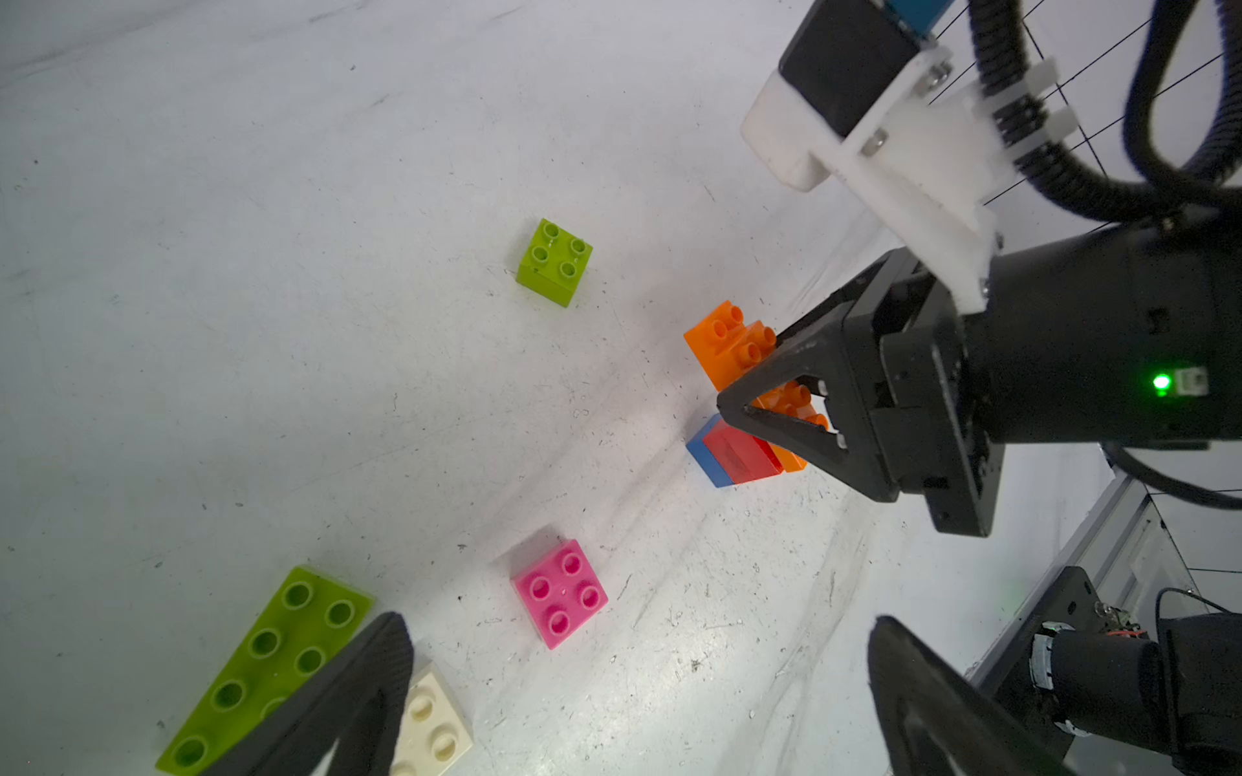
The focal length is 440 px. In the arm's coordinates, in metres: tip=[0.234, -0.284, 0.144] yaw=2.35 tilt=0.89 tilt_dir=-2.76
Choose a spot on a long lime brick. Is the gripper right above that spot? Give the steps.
Long lime brick: pixel (270, 664)
Where the gripper would land: (537, 594)
Offset right in the image ≈ -0.090 m
Offset up in the image ≈ -0.019 m
Image right, in the arm's axes = (cos(yaw), sin(yaw)) = (cos(2.35), sin(2.35)) = (-0.703, 0.711)
Image up, in the arm's axes = (-sin(yaw), cos(yaw)) = (-0.711, -0.703)
Move = offset right × image right + offset up × image up = -0.090 × (-0.703, 0.711) + (-0.019) × (-0.711, -0.703) = (0.077, -0.051) m
Target = tip + move = (0.234, -0.284) + (0.077, -0.051) = (0.311, -0.335) m
Distance to move = √(0.077² + (-0.051)²) = 0.092 m
Lined up (within 0.02 m)? 0.092 ≥ 0.02, so no
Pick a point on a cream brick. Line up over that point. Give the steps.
Cream brick: pixel (431, 725)
Where the gripper would land: (537, 594)
Offset right in the image ≈ -0.034 m
Offset up in the image ≈ -0.041 m
Image right, in the arm's axes = (cos(yaw), sin(yaw)) = (cos(2.35), sin(2.35)) = (-0.703, 0.711)
Image up, in the arm's axes = (-sin(yaw), cos(yaw)) = (-0.711, -0.703)
Move = offset right × image right + offset up × image up = -0.034 × (-0.703, 0.711) + (-0.041) × (-0.711, -0.703) = (0.053, 0.005) m
Target = tip + move = (0.234, -0.284) + (0.053, 0.005) = (0.287, -0.279) m
Distance to move = √(0.053² + 0.005²) = 0.053 m
Lined up before the move (within 0.02 m)? 0.053 ≥ 0.02, so no
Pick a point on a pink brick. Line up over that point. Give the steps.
Pink brick: pixel (561, 590)
Where the gripper would land: (537, 594)
Offset right in the image ≈ 0.011 m
Offset up in the image ≈ 0.001 m
Image right, in the arm's axes = (cos(yaw), sin(yaw)) = (cos(2.35), sin(2.35)) = (-0.703, 0.711)
Image up, in the arm's axes = (-sin(yaw), cos(yaw)) = (-0.711, -0.703)
Move = offset right × image right + offset up × image up = 0.011 × (-0.703, 0.711) + 0.001 × (-0.711, -0.703) = (-0.008, 0.007) m
Target = tip + move = (0.234, -0.284) + (-0.008, 0.007) = (0.226, -0.277) m
Distance to move = √((-0.008)² + 0.007²) = 0.011 m
Lined up before the move (within 0.02 m)? 0.011 < 0.02, so yes
